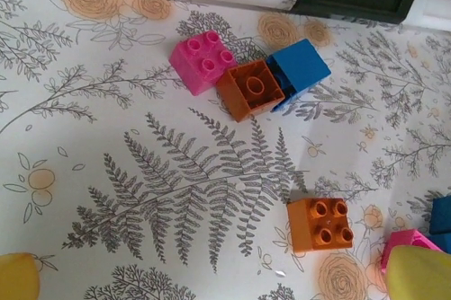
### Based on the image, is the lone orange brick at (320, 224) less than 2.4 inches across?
yes

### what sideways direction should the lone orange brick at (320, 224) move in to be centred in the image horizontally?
left

